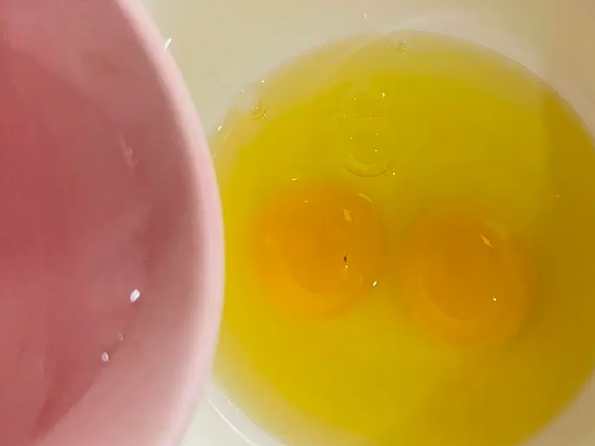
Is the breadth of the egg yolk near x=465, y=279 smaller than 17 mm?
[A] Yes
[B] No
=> B
